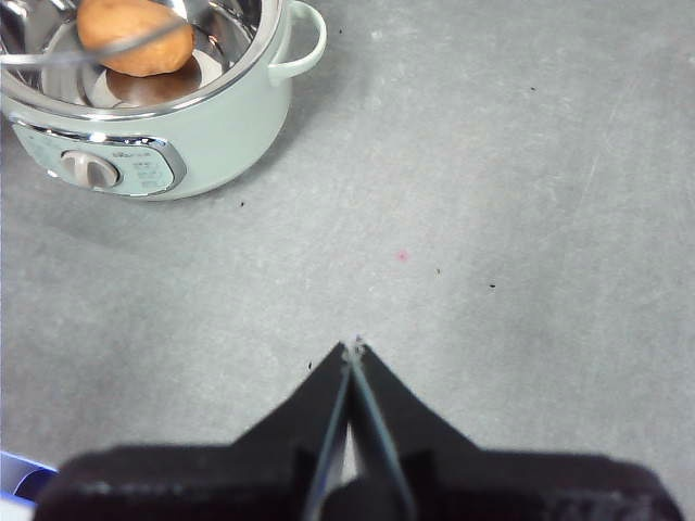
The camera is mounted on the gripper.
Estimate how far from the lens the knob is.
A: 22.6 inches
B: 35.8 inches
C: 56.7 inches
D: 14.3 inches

D: 14.3 inches

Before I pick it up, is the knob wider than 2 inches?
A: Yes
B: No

B: No

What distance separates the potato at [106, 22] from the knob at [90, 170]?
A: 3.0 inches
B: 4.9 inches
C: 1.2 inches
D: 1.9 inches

B: 4.9 inches

